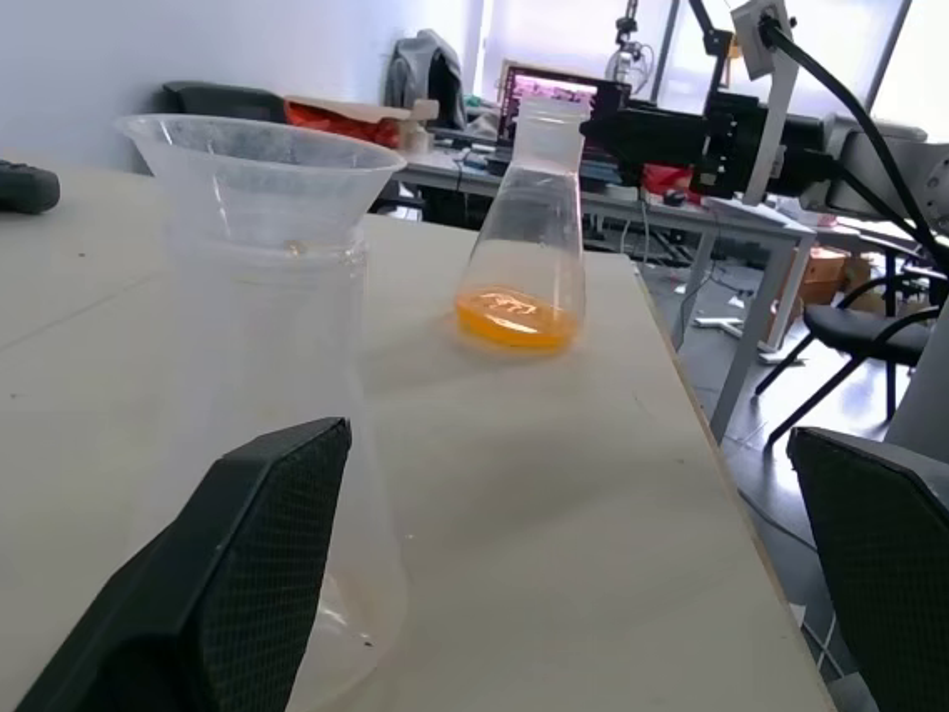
Lengthwise, the orange liquid at (499, 315) comes in at around 8.6cm.
The physical width of the orange liquid at (499, 315) comes out to 3.9cm.
